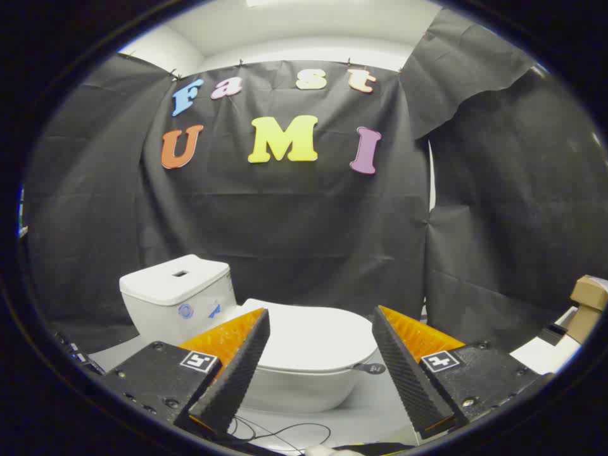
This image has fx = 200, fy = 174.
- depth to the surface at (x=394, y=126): 1.00 metres
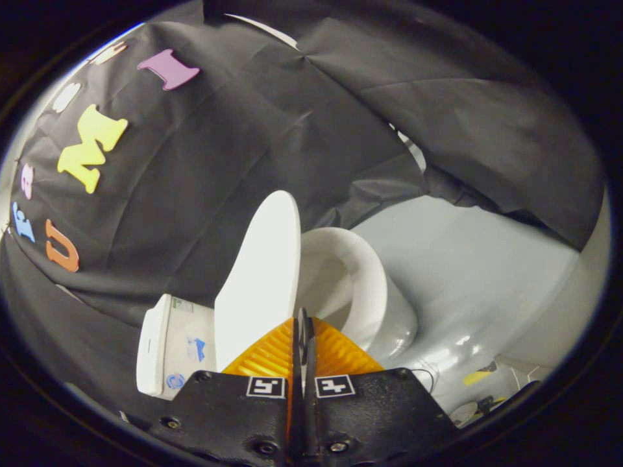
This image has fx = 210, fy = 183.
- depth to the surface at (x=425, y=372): 0.40 metres
